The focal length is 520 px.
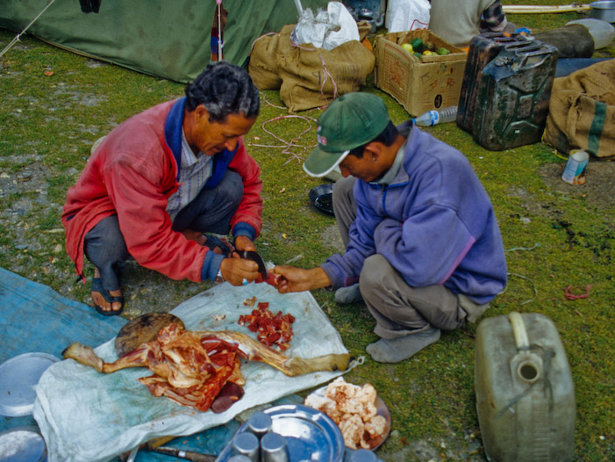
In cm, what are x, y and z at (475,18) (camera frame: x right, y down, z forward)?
(228, -290, 719)

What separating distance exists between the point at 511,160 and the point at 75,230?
4270mm

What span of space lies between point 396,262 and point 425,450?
0.98m

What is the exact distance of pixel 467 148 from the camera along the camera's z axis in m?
5.71

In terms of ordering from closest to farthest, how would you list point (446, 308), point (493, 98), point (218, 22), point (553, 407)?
point (553, 407) < point (446, 308) < point (493, 98) < point (218, 22)

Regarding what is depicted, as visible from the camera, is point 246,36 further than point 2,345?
Yes

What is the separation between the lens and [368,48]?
6917 mm

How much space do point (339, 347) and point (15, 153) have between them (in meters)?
4.06

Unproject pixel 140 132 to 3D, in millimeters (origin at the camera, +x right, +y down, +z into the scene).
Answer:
(-956, -566, 2977)

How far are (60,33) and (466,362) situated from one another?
741 cm

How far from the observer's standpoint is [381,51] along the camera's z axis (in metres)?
6.75

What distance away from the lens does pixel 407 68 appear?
6208mm

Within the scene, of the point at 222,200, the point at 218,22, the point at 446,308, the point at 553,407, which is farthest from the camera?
the point at 218,22

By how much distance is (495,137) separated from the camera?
557cm

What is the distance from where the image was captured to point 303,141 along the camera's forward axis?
231 inches

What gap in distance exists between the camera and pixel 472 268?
288 cm

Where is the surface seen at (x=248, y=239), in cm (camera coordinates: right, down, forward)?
(-42, 6, 371)

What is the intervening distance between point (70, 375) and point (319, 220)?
2375mm

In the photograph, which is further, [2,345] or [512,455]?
[2,345]

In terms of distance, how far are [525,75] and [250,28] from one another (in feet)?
11.8

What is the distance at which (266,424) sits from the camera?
225 cm

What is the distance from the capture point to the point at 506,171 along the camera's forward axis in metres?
5.29

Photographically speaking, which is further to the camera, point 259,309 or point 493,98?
point 493,98
